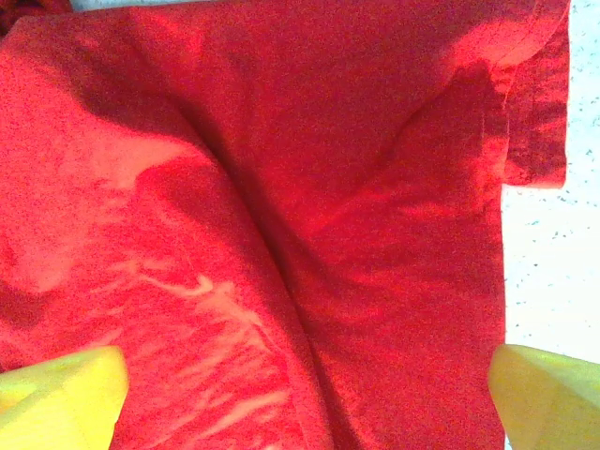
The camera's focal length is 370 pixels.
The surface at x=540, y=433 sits 8 centimeters from the camera.
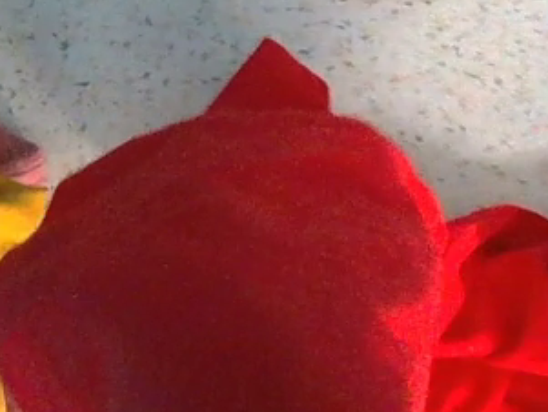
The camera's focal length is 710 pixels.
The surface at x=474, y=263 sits 26 centimeters from the camera.
